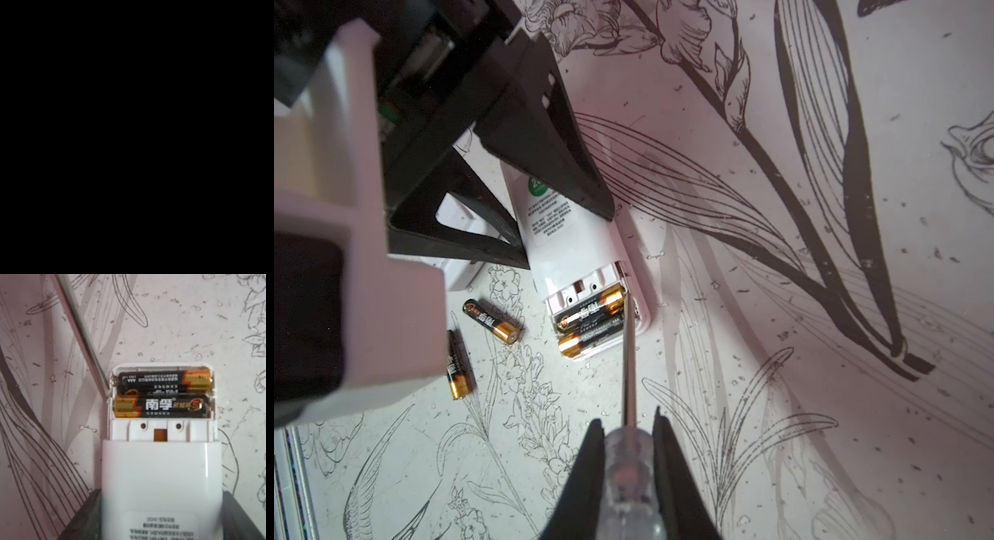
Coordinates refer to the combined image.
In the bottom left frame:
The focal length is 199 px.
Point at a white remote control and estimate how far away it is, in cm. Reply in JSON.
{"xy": [161, 477], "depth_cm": 8.4}
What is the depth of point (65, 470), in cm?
10.6
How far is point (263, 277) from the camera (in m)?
0.11
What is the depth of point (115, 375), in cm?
9.7
